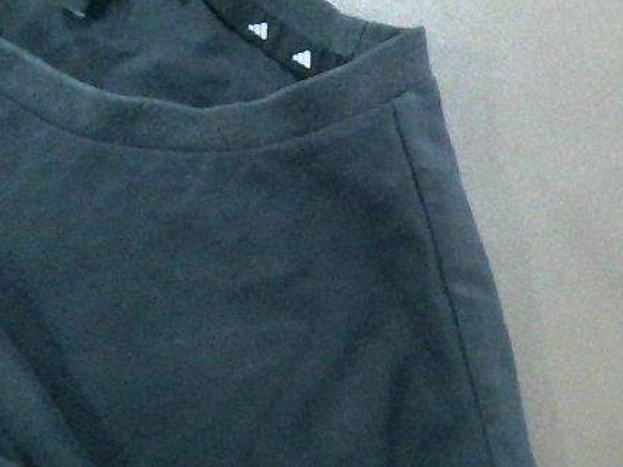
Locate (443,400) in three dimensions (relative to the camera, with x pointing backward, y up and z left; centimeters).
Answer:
(-16.8, -4.3, -3.4)

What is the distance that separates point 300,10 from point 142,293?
97mm

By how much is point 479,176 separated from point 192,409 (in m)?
0.10

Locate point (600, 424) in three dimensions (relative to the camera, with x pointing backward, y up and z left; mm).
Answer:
(-163, -49, -74)

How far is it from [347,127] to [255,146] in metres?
0.03

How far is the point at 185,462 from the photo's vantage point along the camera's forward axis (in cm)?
17.3

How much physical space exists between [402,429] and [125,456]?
74 mm

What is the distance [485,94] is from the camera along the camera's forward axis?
19.4cm

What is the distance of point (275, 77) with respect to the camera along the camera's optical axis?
20.1 cm

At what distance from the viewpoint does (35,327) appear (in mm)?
189

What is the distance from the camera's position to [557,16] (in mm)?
198

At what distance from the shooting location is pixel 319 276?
181 mm

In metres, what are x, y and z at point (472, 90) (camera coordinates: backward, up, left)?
(-0.195, 0.042, -0.047)

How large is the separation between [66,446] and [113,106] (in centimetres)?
10.0

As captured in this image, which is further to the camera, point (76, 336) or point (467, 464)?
point (76, 336)

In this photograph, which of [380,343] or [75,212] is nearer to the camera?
[380,343]

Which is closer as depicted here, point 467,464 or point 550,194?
point 467,464

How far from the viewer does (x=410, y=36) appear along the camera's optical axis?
19.1cm

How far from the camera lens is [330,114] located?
0.627 ft

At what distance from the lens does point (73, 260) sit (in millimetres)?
193

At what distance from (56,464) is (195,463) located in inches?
1.49
